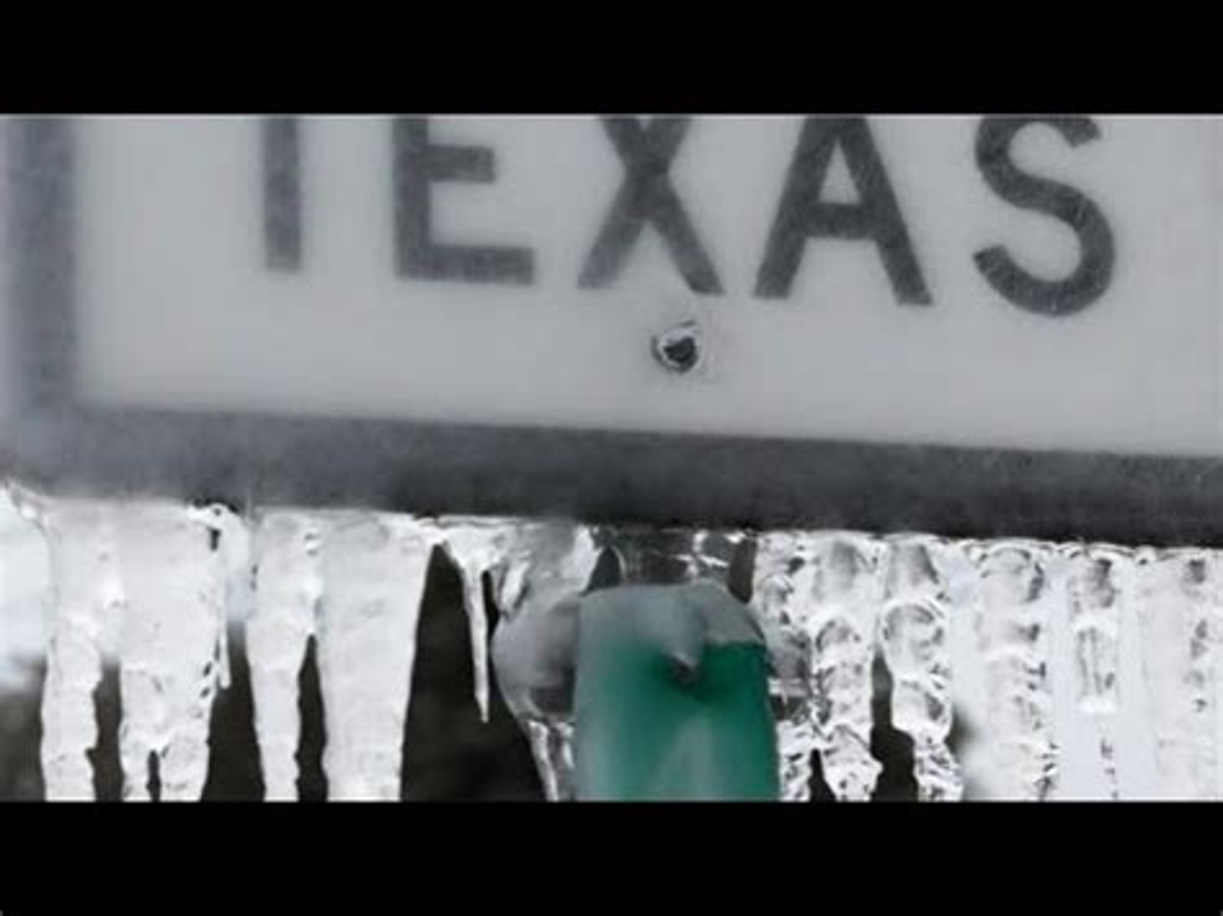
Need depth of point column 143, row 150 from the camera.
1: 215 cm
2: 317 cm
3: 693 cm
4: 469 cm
1
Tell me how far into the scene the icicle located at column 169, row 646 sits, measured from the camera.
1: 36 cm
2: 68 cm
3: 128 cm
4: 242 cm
4
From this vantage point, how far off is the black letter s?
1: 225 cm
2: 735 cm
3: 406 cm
1
